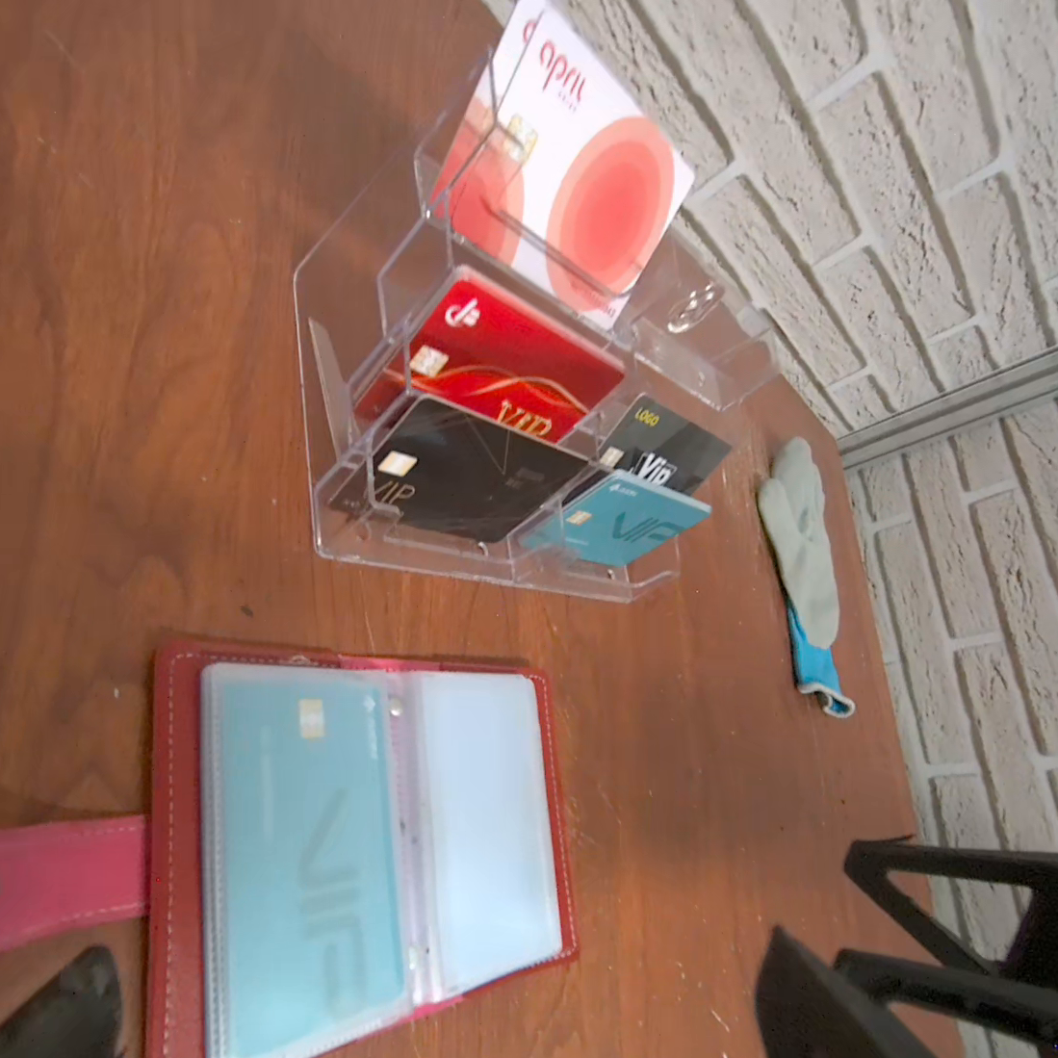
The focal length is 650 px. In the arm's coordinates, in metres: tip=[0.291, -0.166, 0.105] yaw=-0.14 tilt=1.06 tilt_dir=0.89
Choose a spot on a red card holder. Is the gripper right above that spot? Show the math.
Red card holder: at (176, 899)
Going straight down, the gripper lands at: (186, 941)
Error right in the image ≈ -0.003 m
Error up in the image ≈ 0.009 m
Image right, in the arm's axes = (cos(yaw), sin(yaw)) = (cos(-0.14), sin(-0.14)) = (0.990, -0.140)
Image up, in the arm's axes = (-sin(yaw), cos(yaw)) = (0.140, 0.990)
Move = error right × image right + error up × image up = -0.003 × (0.990, -0.140) + 0.009 × (0.140, 0.990) = (-0.002, 0.009) m
New position = tip + move = (0.291, -0.166) + (-0.002, 0.009) = (0.289, -0.157) m
Distance to move = √((-0.002)² + 0.009²) = 0.009 m
Lined up (within 0.02 m)? 0.009 < 0.02, so yes
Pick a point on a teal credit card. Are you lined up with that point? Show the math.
Teal credit card: at (305, 880)
Going straight down, the gripper lands at: (186, 941)
Error right in the image ≈ 0.030 m
Error up in the image ≈ 0.012 m
Image right, in the arm's axes = (cos(yaw), sin(yaw)) = (cos(-0.14), sin(-0.14)) = (0.990, -0.140)
Image up, in the arm's axes = (-sin(yaw), cos(yaw)) = (0.140, 0.990)
Move = error right × image right + error up × image up = 0.030 × (0.990, -0.140) + 0.012 × (0.140, 0.990) = (0.031, 0.008) m
New position = tip + move = (0.291, -0.166) + (0.031, 0.008) = (0.322, -0.158) m
Distance to move = √(0.031² + 0.008²) = 0.032 m
Lined up (within 0.02 m)? 0.032 ≥ 0.02, so no
